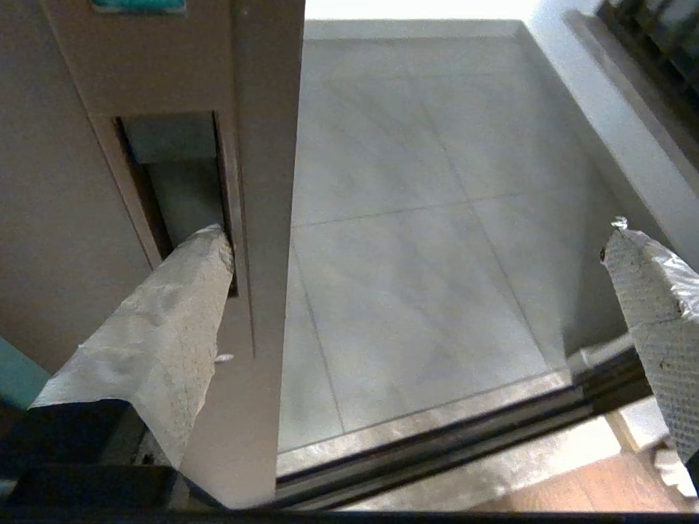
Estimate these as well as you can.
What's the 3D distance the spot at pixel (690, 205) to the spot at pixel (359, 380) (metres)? 1.15
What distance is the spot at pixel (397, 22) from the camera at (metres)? 1.81
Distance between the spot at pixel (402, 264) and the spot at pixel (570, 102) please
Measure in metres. 1.03
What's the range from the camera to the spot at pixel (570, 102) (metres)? 1.78
